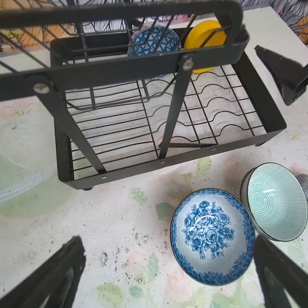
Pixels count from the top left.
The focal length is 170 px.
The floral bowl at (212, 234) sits 9 inches from the gripper's fingertips.
